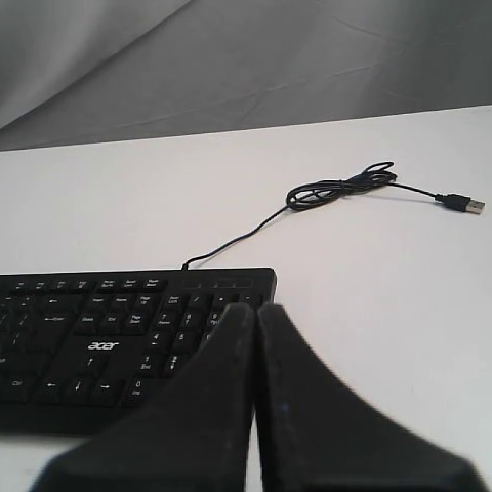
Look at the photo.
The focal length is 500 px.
How far should I advance the hand so its fingertips are level with the keyboard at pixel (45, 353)?
~20.9 cm
distance left right from fingers to the keyboard?
Left by 14.3 cm
